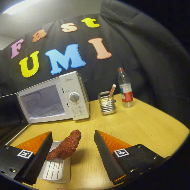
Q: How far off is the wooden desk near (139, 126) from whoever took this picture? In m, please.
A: 0.237 metres
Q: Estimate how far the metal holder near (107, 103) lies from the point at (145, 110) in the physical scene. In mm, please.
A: 184 millimetres
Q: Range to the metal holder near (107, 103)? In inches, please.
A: 15.4 inches
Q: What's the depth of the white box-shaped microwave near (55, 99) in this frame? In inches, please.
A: 15.2 inches
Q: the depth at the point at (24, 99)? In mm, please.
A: 378 millimetres
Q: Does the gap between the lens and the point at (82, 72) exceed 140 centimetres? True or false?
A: False
